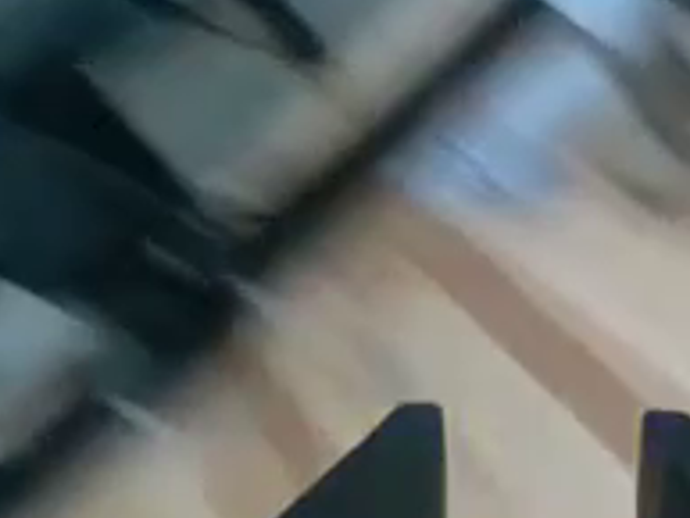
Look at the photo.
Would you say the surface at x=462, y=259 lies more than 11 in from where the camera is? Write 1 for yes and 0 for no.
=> 1
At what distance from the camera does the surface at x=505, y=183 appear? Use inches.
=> approx. 26.2 in
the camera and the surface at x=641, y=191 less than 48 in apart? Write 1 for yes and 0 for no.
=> 1
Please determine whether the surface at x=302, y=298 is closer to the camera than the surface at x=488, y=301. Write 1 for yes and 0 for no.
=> 0
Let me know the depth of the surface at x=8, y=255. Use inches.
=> approx. 27.9 in
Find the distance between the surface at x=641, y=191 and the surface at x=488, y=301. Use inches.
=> approx. 3.9 in
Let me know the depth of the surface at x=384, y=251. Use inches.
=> approx. 27.6 in
